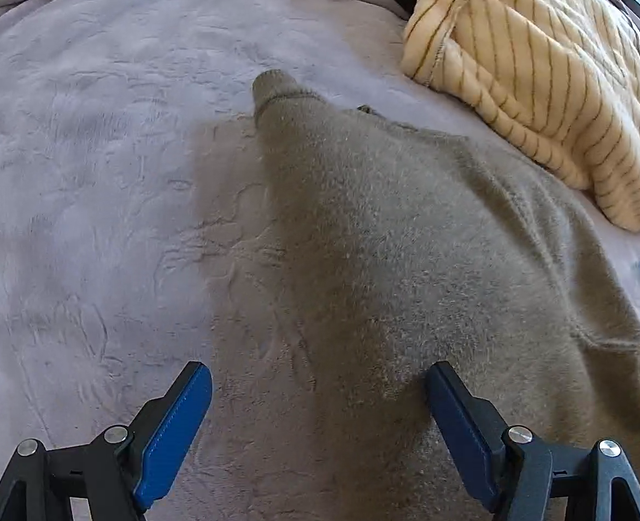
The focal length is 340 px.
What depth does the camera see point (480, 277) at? 13.8 cm
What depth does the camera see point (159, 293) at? 13.0 cm
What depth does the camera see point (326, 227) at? 13.2 cm
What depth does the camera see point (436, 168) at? 16.8 cm
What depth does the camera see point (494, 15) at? 20.9 cm
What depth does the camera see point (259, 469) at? 11.5 cm
